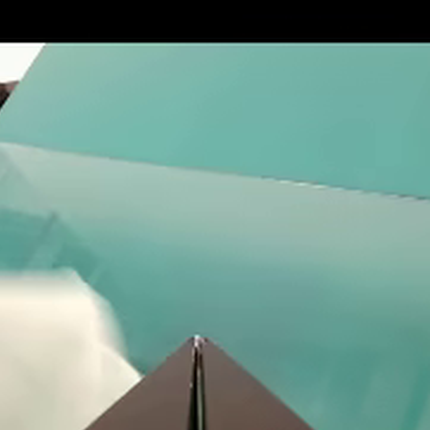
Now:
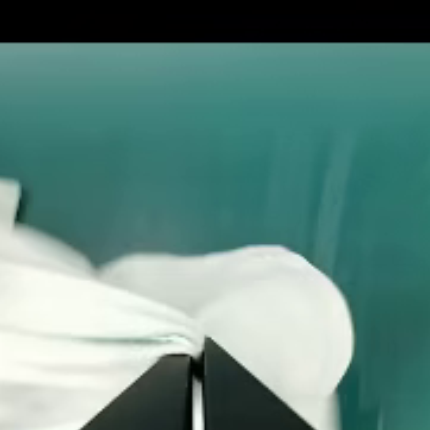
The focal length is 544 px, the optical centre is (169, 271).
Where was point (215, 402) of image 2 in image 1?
on the gripper
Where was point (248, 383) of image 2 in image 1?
on the gripper
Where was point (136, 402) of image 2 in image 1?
on the gripper
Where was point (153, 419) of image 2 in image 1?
on the gripper
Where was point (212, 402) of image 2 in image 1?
on the gripper
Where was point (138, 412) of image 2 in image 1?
on the gripper
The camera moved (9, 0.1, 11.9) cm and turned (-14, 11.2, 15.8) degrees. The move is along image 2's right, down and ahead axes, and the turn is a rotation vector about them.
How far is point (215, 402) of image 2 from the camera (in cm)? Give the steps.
Match in image 1: it moves with the camera, so can't triangulate
Estimated depth ≈ 12.4 cm
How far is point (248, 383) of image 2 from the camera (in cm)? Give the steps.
Match in image 1: it moves with the camera, so can't triangulate
Estimated depth ≈ 13.2 cm
